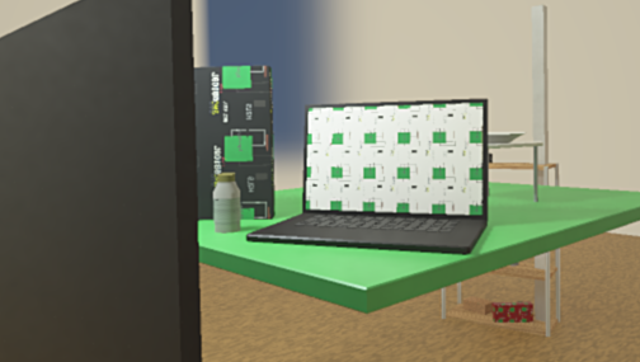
Straight-line distance, the bottle at column 226, row 205 to the box at column 235, row 137?
1) 0.06 m 2) 0.18 m 3) 0.10 m 4) 0.31 m
-> 2
Straight-line distance, the laptop at column 391, row 178 to the point at column 633, row 219?
1) 1.99 m 2) 0.52 m 3) 0.26 m 4) 1.02 m
-> 2
Straight-line distance, the point at column 293, row 197 to the point at column 460, row 154?
1) 0.56 m 2) 0.89 m 3) 0.36 m
-> 1
Straight-line distance, the point at column 20, row 269 to the point at column 455, row 230?
1) 0.30 m 2) 1.36 m 3) 2.88 m 4) 0.64 m
-> 4
